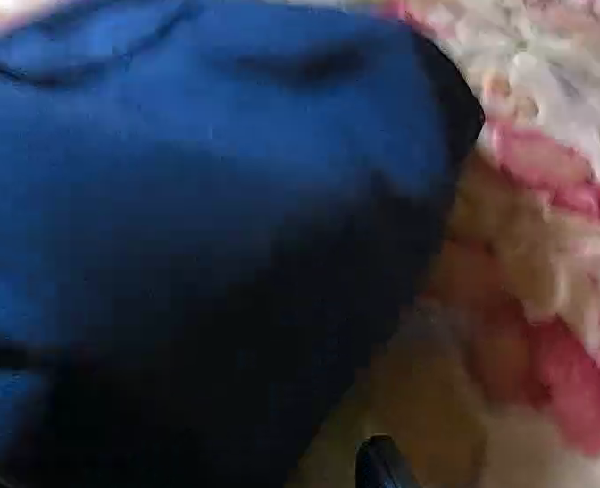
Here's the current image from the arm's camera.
Operator: what is distance of the point at (156, 325) to the camera
Robot: 9.5 centimeters or so.
Operator: So which is further, the point at (442, 429) or the point at (16, 429)?
Robot: Probably the point at (442, 429).
Operator: In this picture, how far from the camera is the point at (576, 170)?
Robot: The camera is 35.8 centimeters from the point at (576, 170).
Operator: I want the one farther from the camera, the point at (527, 312) or the point at (3, 437).
Robot: The point at (527, 312).
Operator: how far apart the point at (156, 325) and the point at (416, 6)
Robot: Roughly 49.1 centimeters in a straight line.
Operator: How far is the point at (442, 429) located from the point at (527, 312)?
Robot: They're about 8.9 centimeters apart.
Operator: Please tell me the depth of the point at (416, 6) as seen from the camera.
Robot: The point at (416, 6) sits about 49.6 centimeters away.
Operator: How far is the point at (16, 429) to the point at (3, 437)?
Robot: It's about 0.3 centimeters.
